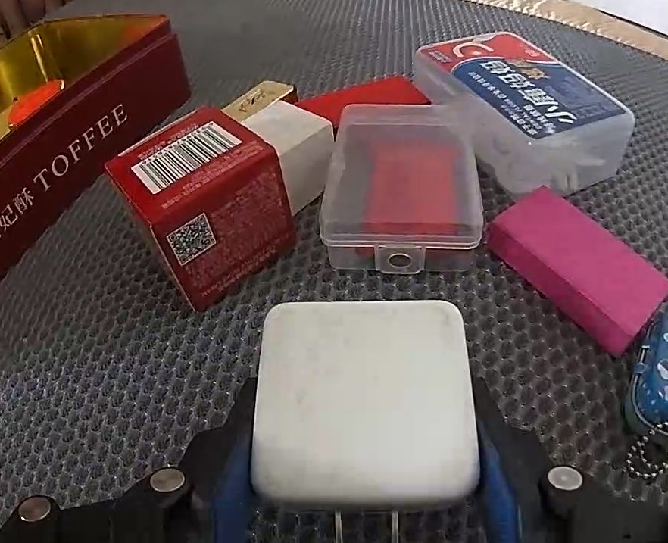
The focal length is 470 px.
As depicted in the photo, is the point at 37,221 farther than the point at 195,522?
Yes

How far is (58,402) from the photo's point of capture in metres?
0.124

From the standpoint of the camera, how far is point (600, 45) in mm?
238

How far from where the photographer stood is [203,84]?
0.785 ft

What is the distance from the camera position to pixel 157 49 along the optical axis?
0.212 metres

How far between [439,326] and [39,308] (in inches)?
5.60

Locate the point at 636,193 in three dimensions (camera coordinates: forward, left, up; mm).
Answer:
(151, -116, 30)

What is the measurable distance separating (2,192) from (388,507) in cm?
18.8

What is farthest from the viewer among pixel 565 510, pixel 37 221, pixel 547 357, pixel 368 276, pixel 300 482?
pixel 37 221

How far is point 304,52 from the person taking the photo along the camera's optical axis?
24.9 cm

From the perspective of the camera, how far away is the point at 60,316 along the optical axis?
14.7cm

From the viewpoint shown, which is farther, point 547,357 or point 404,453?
point 547,357

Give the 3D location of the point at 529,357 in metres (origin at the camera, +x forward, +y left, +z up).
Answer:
(0.120, -0.054, -0.024)

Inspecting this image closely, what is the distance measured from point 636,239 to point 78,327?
0.195 metres

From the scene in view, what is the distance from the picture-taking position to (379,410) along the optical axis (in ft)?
0.293

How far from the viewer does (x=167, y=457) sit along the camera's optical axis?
0.363 ft

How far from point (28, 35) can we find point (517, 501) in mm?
403

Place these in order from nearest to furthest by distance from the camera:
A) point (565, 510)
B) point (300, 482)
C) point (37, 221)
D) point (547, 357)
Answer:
1. point (565, 510)
2. point (300, 482)
3. point (547, 357)
4. point (37, 221)

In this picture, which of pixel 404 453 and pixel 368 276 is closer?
pixel 404 453

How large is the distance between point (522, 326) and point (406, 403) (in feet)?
0.185

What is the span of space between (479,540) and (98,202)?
0.188 meters

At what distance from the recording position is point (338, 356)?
0.315 ft

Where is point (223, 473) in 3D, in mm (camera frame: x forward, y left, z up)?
(77, 20, -36)
